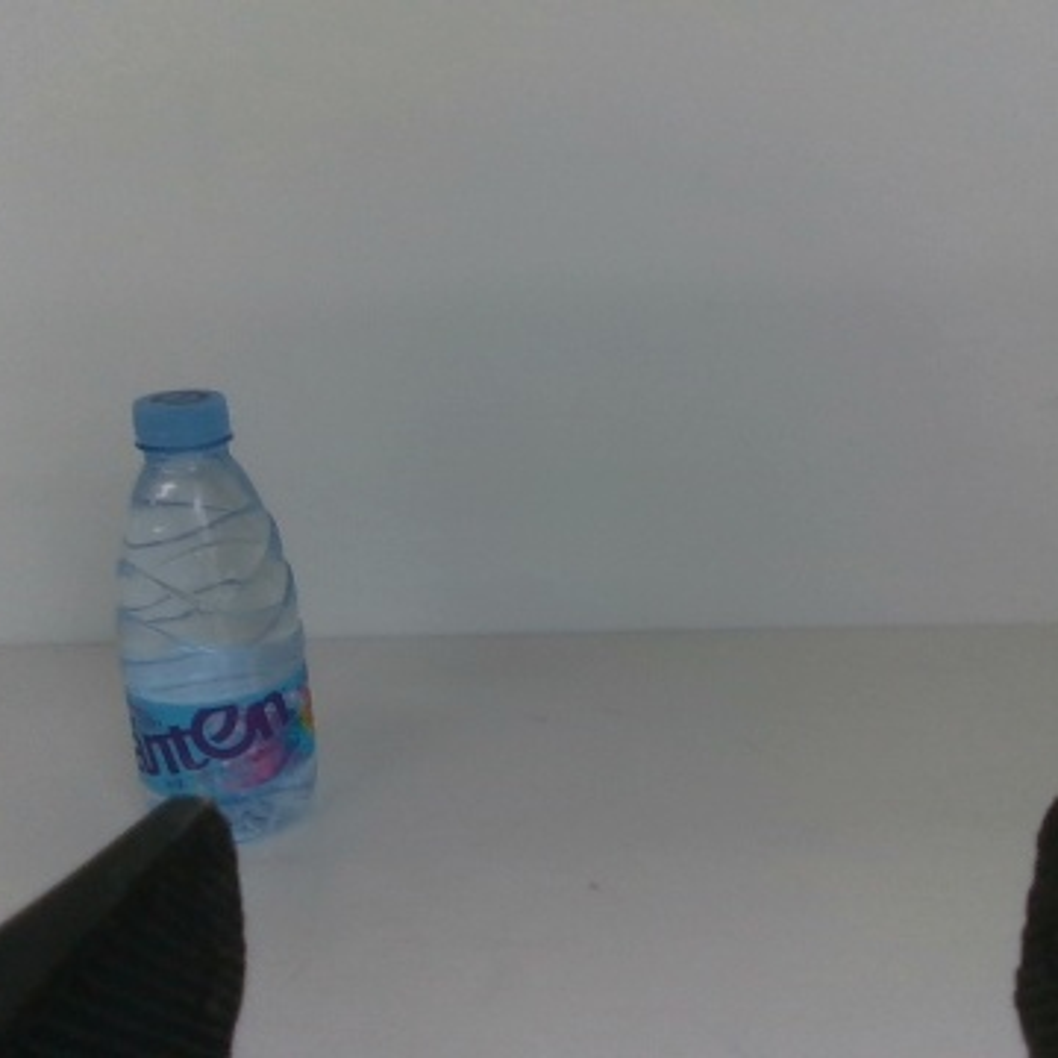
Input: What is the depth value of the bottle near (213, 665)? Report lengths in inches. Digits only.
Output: 18.4
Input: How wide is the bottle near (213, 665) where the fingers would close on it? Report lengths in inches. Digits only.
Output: 2.4
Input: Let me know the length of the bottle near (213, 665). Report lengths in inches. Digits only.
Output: 6.4
